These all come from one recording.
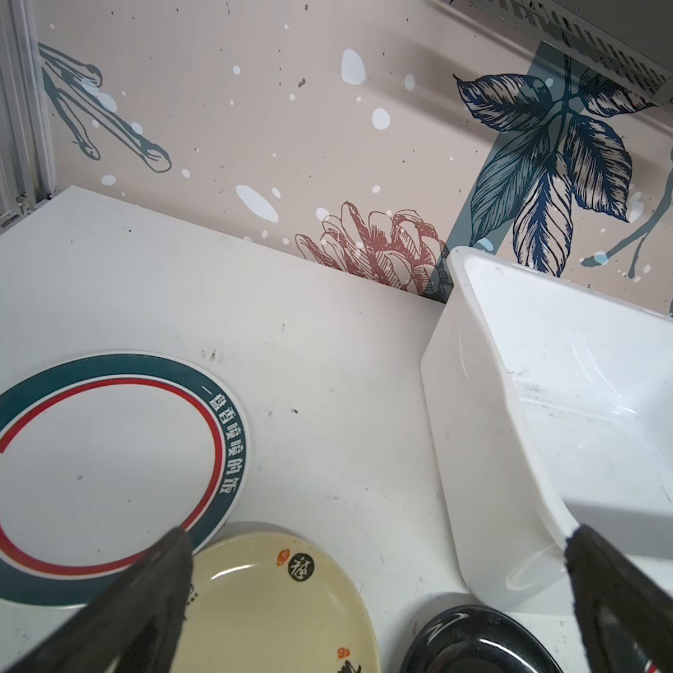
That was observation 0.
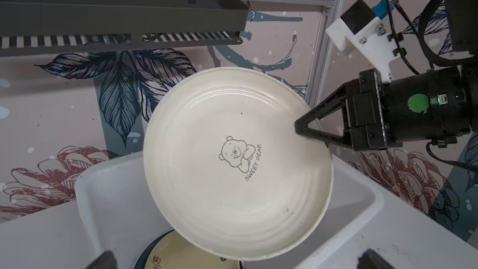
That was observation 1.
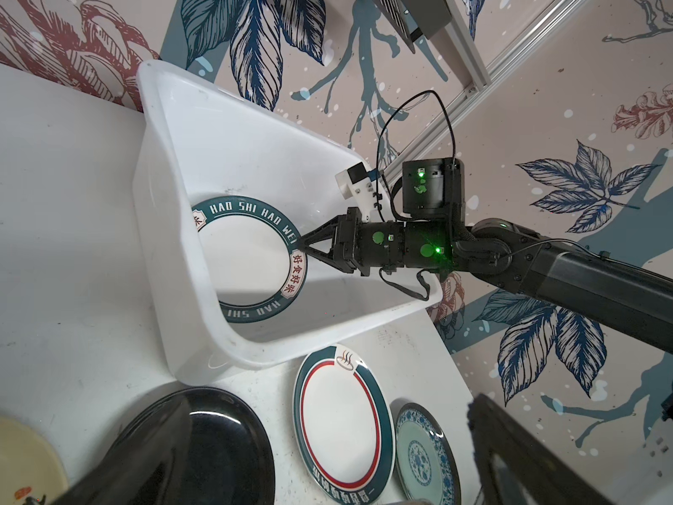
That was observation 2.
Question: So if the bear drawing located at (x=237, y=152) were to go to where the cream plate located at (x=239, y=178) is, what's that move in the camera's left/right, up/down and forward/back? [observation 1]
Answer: 0.1 in to the right / 0.9 in down / 0.5 in back

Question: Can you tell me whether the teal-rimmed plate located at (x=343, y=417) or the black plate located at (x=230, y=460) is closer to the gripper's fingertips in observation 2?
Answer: the black plate

